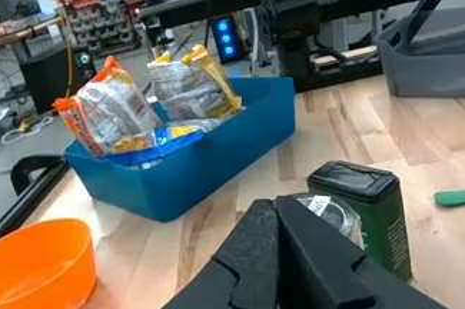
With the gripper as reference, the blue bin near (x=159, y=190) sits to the left.
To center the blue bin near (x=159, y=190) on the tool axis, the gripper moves 8.1cm left and 15.5cm down.
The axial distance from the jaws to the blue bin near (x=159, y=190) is 32.2cm.
